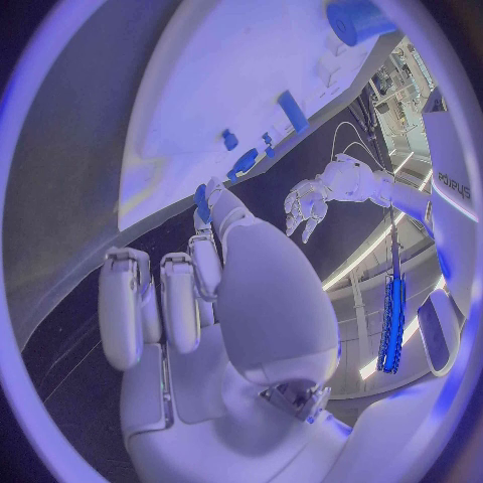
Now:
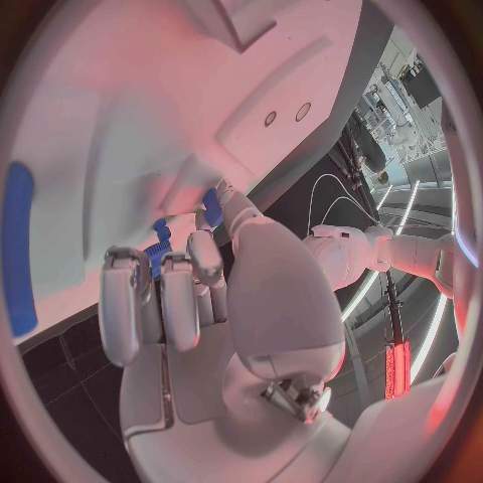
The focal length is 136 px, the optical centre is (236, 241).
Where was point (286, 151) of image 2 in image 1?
[322, 105]
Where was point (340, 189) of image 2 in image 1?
[356, 136]
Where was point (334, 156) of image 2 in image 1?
[354, 109]
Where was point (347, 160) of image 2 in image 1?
[365, 114]
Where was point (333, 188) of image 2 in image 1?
[351, 134]
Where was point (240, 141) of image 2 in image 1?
[310, 101]
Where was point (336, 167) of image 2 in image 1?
[355, 119]
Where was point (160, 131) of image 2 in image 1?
[295, 95]
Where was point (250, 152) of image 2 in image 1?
[310, 106]
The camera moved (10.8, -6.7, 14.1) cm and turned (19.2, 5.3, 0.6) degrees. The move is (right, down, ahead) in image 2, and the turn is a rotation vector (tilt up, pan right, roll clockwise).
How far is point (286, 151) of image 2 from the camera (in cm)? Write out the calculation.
In image 1: (322, 105)
Lens distortion: too large to triangulate
Estimated depth ≈ 18.0 cm
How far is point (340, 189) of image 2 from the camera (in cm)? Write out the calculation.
In image 1: (356, 136)
Lens distortion: too large to triangulate
Estimated depth ≈ 55.9 cm
